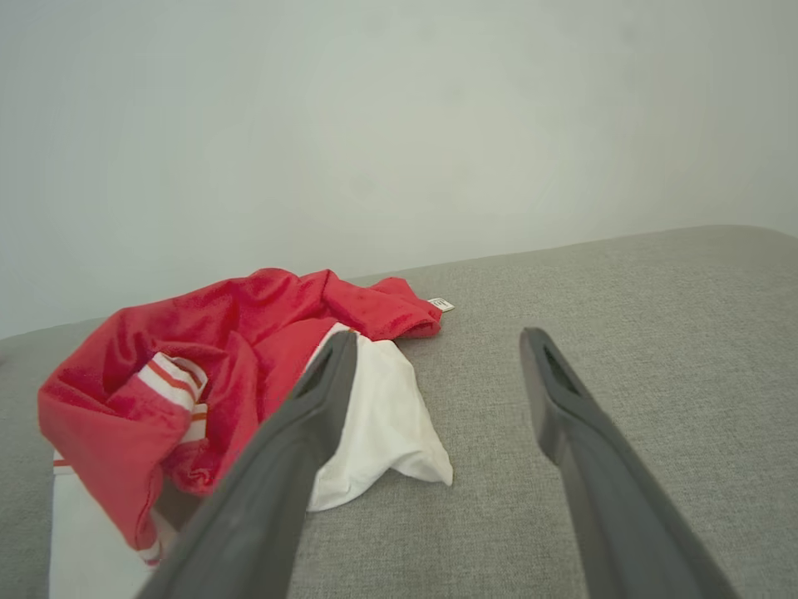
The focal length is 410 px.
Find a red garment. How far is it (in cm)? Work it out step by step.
Position in the image: (214, 348)
Edges: (81, 480), (334, 275)
Size in the image = sqrt((334 - 81)^2 + (480 - 275)^2) = 326 px
True size ≈ 19.9 cm
Depth = focal length * true size / size in the image = 410 * 19.9 / 326 = 25.0 cm
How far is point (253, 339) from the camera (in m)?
0.281
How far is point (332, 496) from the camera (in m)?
0.210
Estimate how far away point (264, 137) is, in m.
0.554
